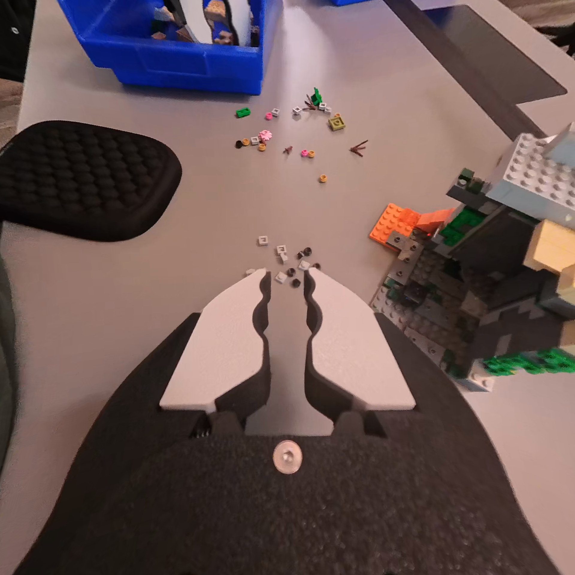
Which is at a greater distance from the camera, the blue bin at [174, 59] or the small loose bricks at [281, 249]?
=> In terms of distance to the camera, between the blue bin at [174, 59] and the small loose bricks at [281, 249] the larger belongs to the blue bin.
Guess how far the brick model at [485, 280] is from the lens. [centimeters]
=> Measured from the camera, the brick model at [485, 280] is 20.6 cm away.
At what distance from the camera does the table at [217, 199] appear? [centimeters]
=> The image puts the table at [217, 199] at a depth of 24.9 cm.
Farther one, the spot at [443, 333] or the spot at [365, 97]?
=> Measured from the camera, the farther of the spot at [443, 333] and the spot at [365, 97] is the spot at [365, 97].
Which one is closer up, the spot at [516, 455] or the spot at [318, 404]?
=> The spot at [516, 455] and the spot at [318, 404] differ in depth, and the closer of them is the spot at [318, 404].
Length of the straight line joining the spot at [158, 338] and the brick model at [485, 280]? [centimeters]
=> Measured point to point, the spot at [158, 338] and the brick model at [485, 280] are 27.8 cm apart.
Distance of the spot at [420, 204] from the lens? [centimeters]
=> Looking through the camera, the spot at [420, 204] is about 25.1 cm away.
